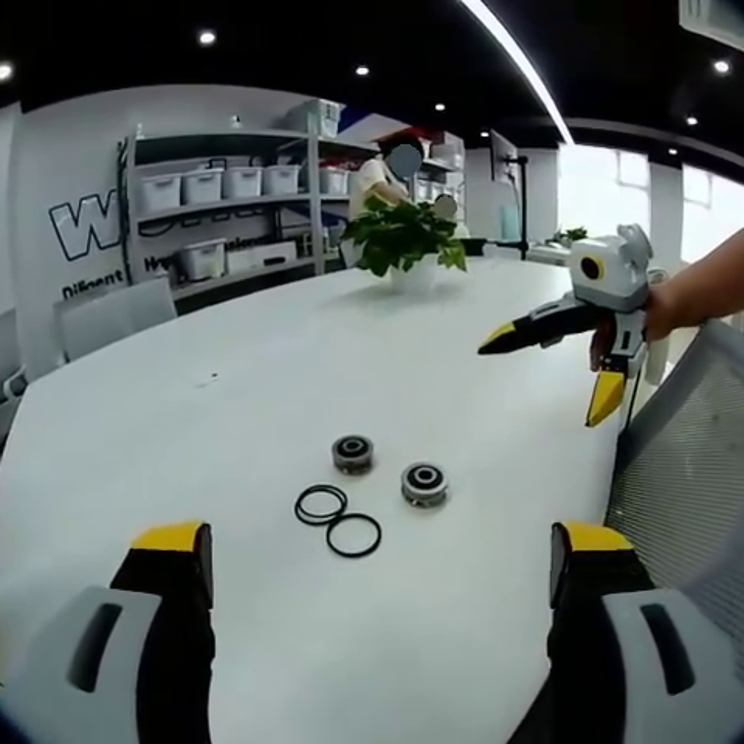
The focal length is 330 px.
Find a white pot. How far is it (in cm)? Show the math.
Position in the image: (417, 279)
Edges: (391, 280), (438, 272)
Span in pixels = sqrt((438 - 391)^2 + (280 - 272)^2) = 48 px
Real span: about 14.5 cm
Depth = focal length * real span / span in pixels = 330 * 14.5 / 48 = 99.7 cm
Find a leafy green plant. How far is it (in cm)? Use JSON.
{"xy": [392, 236], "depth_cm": 85.6}
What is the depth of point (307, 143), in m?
2.141
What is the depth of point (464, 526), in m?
0.248
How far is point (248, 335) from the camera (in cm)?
68.9
